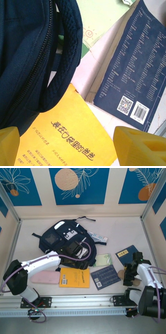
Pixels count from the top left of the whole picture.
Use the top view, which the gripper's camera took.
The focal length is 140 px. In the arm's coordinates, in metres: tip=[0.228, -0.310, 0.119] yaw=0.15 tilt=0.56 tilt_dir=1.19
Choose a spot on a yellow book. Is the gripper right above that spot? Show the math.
Yellow book: at (70, 138)
Going straight down, the gripper lands at: (46, 112)
Error right in the image: about 0.034 m
Error up in the image: about -0.038 m
Image right, in the arm's axes = (cos(yaw), sin(yaw)) = (cos(0.15), sin(0.15)) = (0.989, 0.149)
Image up, in the arm's axes = (-sin(yaw), cos(yaw)) = (-0.149, 0.989)
Move = error right * image right + error up * image up = 0.034 * (0.989, 0.149) + (-0.038) * (-0.149, 0.989) = (0.039, -0.033) m
Target = tip + move = (0.228, -0.310) + (0.039, -0.033) = (0.267, -0.343) m
Distance to move = sqrt(0.039^2 + (-0.033)^2) = 0.051 m
Lined up (within 0.02 m)? 0.051 >= 0.02, so no
